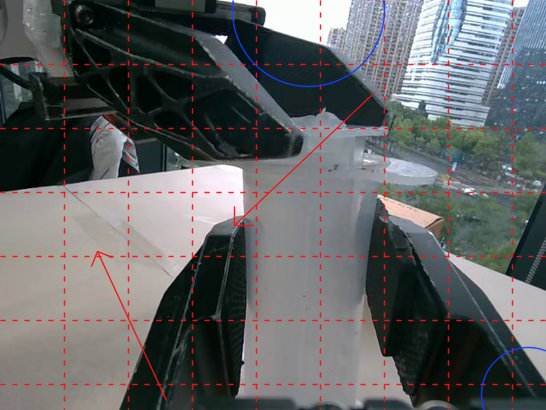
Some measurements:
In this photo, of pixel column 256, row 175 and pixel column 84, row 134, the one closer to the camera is pixel column 256, row 175.
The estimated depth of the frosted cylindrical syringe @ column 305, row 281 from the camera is 0.084 meters.
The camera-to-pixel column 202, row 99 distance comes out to 0.068 meters.
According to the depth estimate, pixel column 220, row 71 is 0.065 meters from the camera.
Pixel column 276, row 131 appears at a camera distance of 0.067 meters.
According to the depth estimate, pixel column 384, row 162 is 0.080 meters from the camera.
